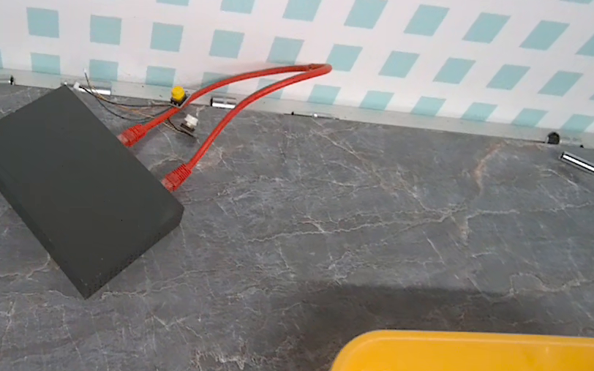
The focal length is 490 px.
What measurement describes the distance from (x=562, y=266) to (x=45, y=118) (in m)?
0.47

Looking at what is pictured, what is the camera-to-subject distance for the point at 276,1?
46.5 centimetres

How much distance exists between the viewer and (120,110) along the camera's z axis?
442mm

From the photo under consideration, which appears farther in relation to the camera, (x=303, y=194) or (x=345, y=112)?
(x=345, y=112)

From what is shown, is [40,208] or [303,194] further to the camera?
[303,194]

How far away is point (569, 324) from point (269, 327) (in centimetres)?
25.8

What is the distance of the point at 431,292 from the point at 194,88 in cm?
28.5

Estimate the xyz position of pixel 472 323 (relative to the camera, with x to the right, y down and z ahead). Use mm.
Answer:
(130, 103, 455)

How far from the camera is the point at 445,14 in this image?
20.57 inches

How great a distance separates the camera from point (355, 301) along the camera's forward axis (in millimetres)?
423

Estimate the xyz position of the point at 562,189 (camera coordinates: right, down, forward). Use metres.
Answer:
(0.246, 0.004, 0.588)

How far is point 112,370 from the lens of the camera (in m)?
0.32

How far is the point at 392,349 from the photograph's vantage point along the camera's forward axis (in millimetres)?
351

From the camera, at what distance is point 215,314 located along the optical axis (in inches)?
14.53

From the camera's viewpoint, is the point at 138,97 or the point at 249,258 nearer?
the point at 249,258

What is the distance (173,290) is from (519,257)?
31.6cm

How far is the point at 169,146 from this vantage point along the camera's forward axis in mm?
439

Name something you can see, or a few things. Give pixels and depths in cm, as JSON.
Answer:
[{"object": "flat black box", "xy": [74, 187], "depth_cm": 35.0}]
